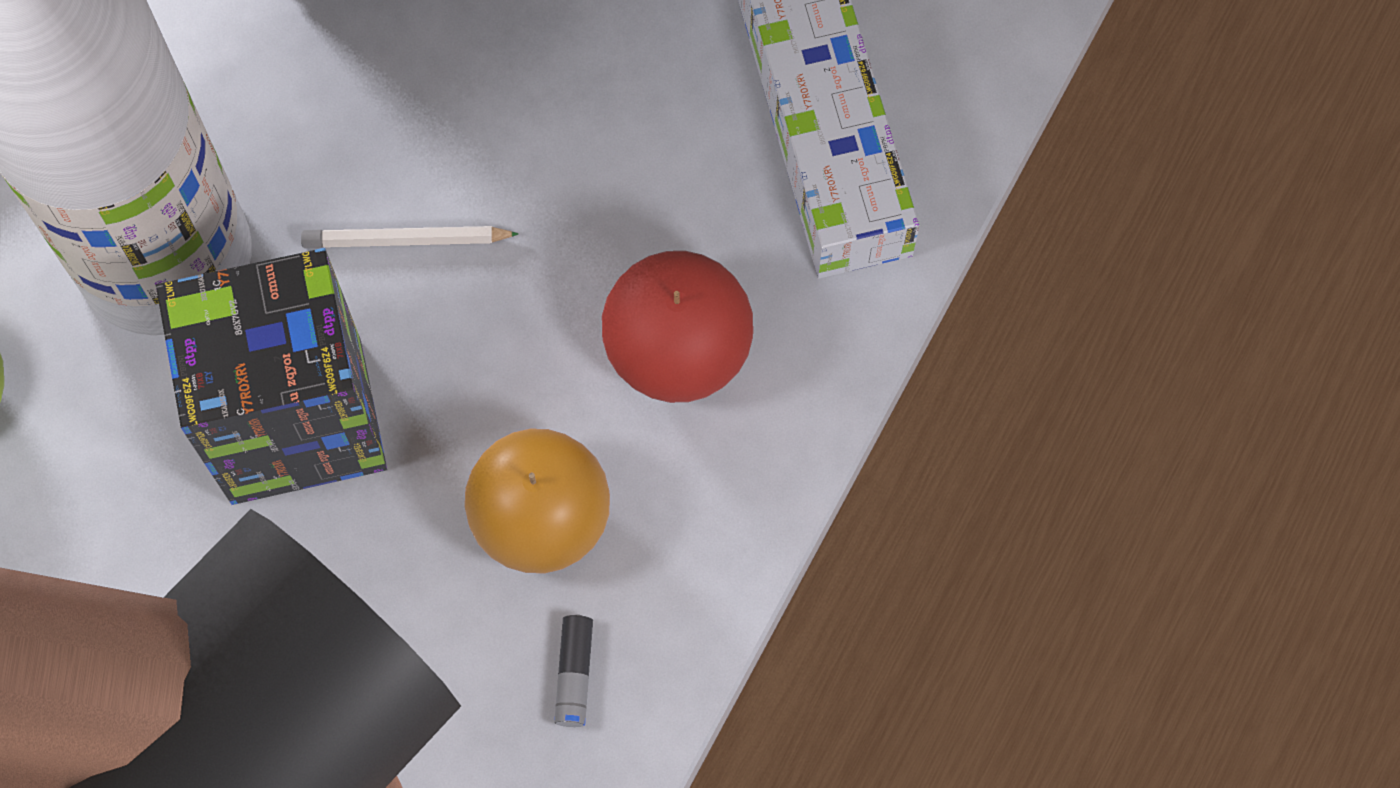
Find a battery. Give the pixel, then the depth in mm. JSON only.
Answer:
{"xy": [573, 671], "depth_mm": 1105}

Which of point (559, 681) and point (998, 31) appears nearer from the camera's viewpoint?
point (559, 681)

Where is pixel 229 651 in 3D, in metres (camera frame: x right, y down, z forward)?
(-0.146, 0.080, 0.748)

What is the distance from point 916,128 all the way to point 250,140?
0.335 m

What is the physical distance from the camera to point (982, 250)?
2.114 m

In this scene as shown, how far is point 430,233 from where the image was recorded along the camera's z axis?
118.1 cm

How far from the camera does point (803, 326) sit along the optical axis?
1175mm

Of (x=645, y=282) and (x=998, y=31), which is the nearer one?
(x=645, y=282)

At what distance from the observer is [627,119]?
1.211m

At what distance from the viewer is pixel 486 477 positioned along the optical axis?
1.092 meters

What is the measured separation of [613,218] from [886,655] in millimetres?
881

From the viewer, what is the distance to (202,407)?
3.393 ft

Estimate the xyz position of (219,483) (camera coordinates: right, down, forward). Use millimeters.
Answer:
(-222, 41, 1111)

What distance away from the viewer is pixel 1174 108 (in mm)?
2158

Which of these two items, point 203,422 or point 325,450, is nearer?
point 203,422

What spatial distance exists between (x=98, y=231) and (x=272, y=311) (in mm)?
84

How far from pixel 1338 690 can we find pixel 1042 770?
257 mm

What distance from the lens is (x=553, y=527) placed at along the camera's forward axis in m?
1.084
